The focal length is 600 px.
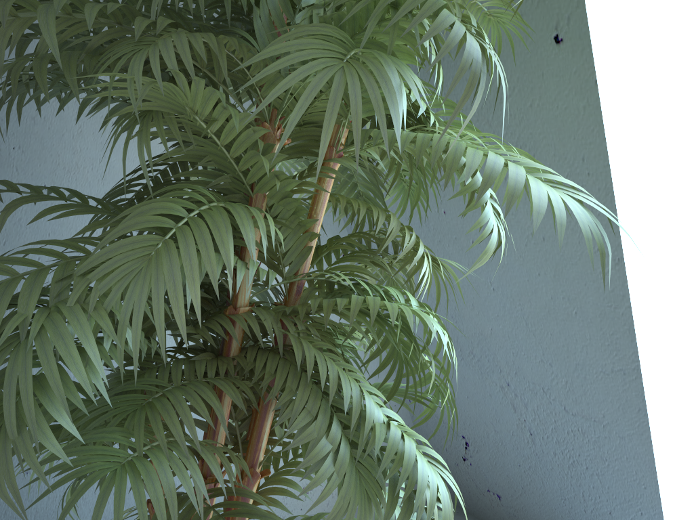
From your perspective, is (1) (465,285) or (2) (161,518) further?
(1) (465,285)

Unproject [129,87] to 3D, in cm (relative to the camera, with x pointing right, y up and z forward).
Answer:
(-22, 17, 61)

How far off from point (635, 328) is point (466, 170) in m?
1.20

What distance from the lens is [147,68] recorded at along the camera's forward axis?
0.76 m

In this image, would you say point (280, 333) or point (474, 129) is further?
point (474, 129)

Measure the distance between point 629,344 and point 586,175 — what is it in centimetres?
49

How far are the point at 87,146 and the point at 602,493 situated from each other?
6.44ft

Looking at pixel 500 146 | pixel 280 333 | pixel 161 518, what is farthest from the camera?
pixel 500 146

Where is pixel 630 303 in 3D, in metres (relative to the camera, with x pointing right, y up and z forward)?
(0.73, -0.11, 1.55)

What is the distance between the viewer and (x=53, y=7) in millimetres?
589

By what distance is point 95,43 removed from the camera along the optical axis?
2.32ft

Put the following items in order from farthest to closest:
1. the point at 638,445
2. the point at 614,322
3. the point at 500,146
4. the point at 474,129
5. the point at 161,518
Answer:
the point at 638,445 → the point at 614,322 → the point at 474,129 → the point at 500,146 → the point at 161,518

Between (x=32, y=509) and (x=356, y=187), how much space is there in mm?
1407

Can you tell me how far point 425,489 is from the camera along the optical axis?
0.67 meters

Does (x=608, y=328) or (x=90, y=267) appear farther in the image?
(x=608, y=328)

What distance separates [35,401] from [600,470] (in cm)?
188

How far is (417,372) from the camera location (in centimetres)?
91

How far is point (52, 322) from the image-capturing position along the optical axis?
56 centimetres

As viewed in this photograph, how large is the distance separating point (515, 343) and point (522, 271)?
30 centimetres

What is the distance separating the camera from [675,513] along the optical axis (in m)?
1.90

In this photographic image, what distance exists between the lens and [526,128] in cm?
153

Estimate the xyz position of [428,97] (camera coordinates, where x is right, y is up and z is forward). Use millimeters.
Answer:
(153, 305, 1126)

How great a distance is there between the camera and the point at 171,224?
0.65 metres
